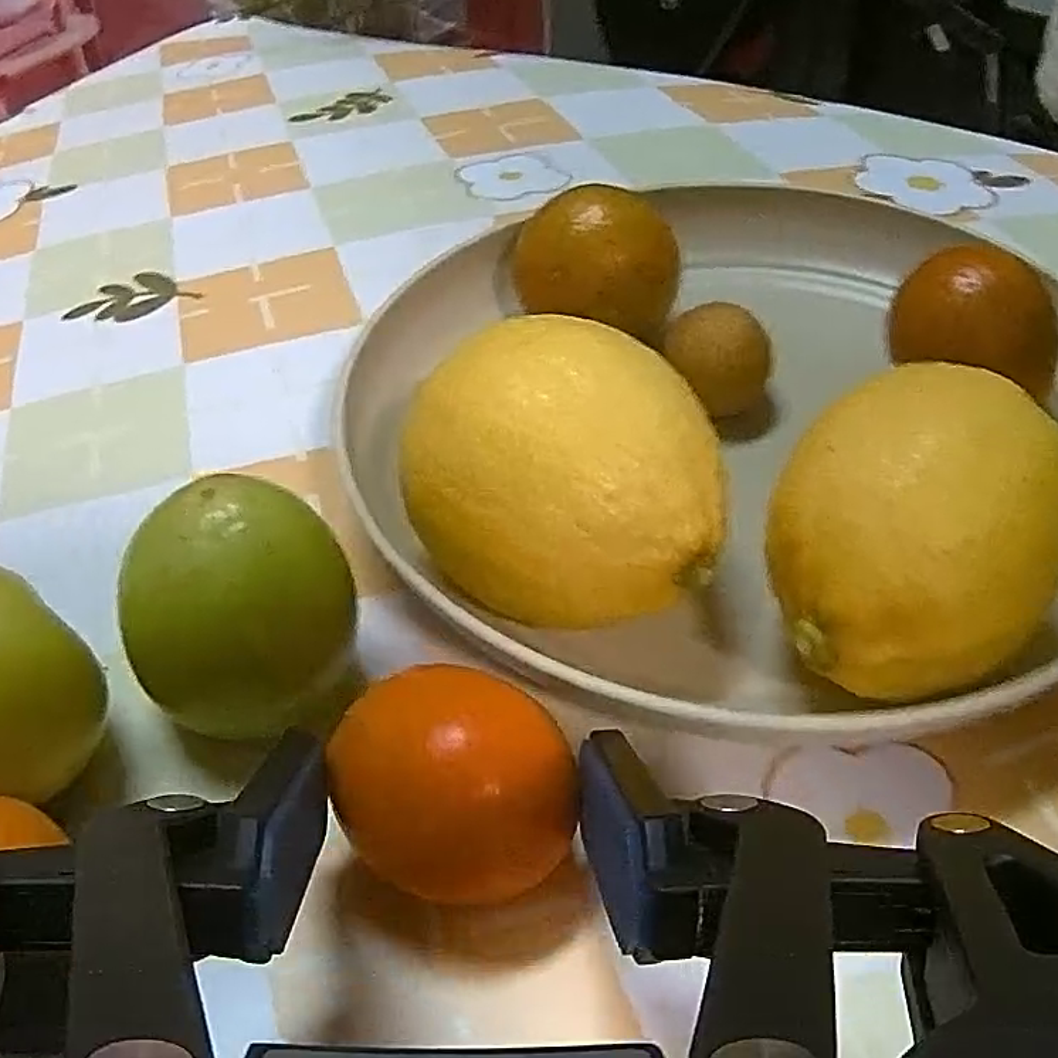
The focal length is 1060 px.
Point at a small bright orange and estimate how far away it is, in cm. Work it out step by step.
Location: (450, 775)
Edge pixels: (452, 665), (452, 904)
Span in the image = 904 - 665 = 239 px
Actual span ~ 3.3 cm
Depth = focal length * actual span / span in the image = 1060 * 3.3 / 239 = 14.6 cm
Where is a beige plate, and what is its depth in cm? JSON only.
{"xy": [813, 263], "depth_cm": 29.0}
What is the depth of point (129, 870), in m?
0.085
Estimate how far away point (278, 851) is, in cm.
10.9
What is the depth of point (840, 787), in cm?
17.9
